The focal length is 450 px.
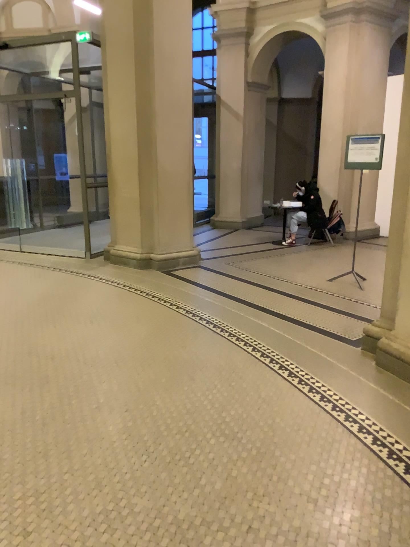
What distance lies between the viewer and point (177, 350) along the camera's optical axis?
3709 mm

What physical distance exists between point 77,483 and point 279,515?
3.14 feet

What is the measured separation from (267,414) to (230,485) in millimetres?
670

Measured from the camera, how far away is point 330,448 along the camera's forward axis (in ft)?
7.99

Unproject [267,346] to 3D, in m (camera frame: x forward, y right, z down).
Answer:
(3.79, 0.53, 0.66)

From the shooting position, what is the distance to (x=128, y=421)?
268 centimetres

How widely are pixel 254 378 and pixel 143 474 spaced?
48.0 inches

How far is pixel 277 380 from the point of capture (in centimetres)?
320

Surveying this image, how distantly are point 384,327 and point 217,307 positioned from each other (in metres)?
1.76

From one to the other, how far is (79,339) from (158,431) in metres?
1.56

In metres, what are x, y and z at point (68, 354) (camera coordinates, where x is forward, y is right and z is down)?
(3.58, -1.07, 0.69)

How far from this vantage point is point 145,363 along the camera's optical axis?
11.3ft

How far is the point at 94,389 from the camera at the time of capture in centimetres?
305

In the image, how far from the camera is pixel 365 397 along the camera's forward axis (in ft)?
9.75

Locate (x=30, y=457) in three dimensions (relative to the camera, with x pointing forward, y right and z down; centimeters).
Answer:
(234, -90, 98)

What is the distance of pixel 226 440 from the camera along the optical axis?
98.9 inches

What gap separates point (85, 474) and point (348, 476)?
1.29m

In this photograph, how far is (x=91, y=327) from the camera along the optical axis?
165 inches
